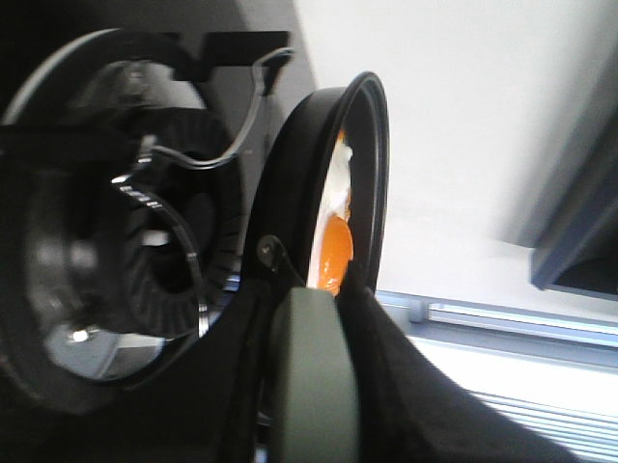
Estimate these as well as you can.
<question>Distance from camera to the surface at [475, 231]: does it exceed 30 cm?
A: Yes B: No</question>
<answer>A</answer>
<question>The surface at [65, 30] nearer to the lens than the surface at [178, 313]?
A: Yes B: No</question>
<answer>A</answer>
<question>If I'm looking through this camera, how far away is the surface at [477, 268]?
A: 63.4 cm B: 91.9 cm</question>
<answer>B</answer>
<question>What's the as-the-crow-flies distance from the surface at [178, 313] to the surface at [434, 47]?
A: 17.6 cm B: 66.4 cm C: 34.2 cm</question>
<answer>C</answer>
